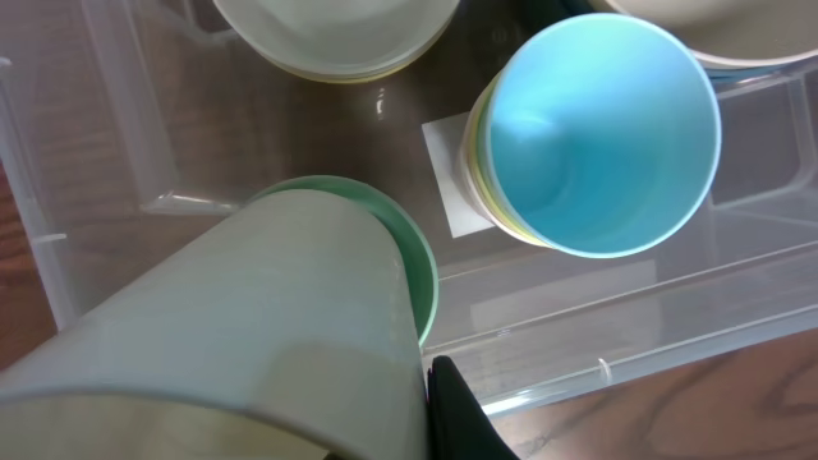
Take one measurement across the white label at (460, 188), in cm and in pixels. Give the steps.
True size ≈ 7.2 cm
Endpoints: (444, 119), (472, 233)
Apparent size = √((472 - 444)² + (233 - 119)²) = 117 px
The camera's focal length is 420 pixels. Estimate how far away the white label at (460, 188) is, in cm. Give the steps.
Depth = focal length × true size / apparent size = 420 × 7.2 / 117 = 25.8 cm
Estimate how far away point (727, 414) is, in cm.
27.9
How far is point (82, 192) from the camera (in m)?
0.248
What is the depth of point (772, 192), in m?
0.267
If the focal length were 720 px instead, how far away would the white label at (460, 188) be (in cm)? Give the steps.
Depth = focal length × true size / apparent size = 720 × 7.2 / 117 = 44.3 cm
